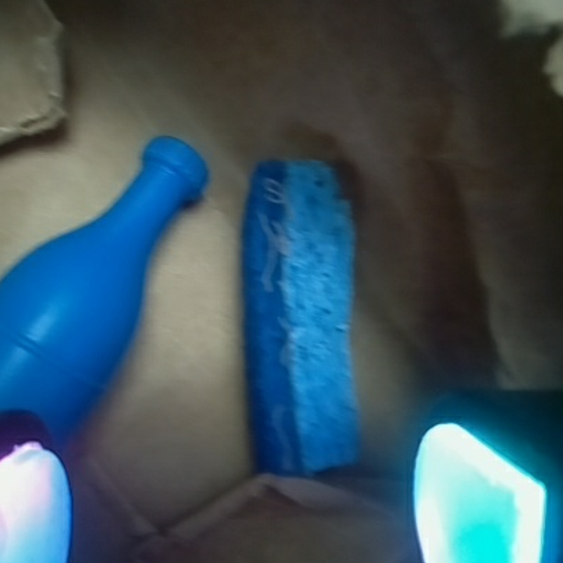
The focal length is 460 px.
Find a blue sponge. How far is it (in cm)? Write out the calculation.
Pixel: (300, 226)
Edge pixels: (296, 160), (303, 475)
Apparent span = √((303 - 296)² + (475 - 160)²) = 315 px
Physical span ≈ 7.1 cm
Distance from the camera = focal length · physical span / apparent span = 460 · 7.1 / 315 = 10.4 cm
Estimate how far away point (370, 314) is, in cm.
12.7
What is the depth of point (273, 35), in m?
0.11
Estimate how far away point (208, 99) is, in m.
0.12
